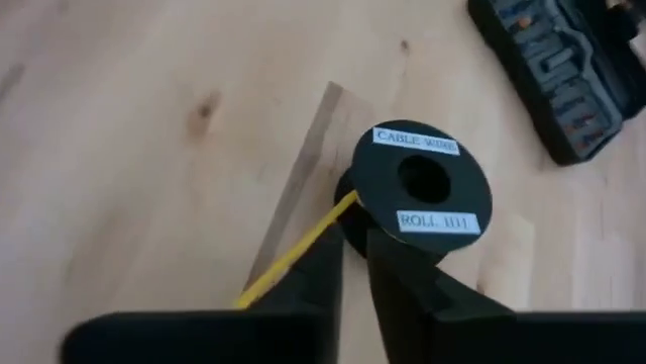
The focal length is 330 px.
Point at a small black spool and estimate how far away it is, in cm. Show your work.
Location: (416, 177)
Opposite edges: (337, 185), (491, 194)
Apparent size = sqrt((491 - 337)**2 + (194 - 185)**2) = 154 px
Physical size ~ 7.3 cm
Depth = focal length * physical size / apparent size = 330 * 7.3 / 154 = 15.6 cm
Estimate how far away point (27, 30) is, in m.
0.137
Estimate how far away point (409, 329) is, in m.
0.070
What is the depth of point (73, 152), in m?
0.133
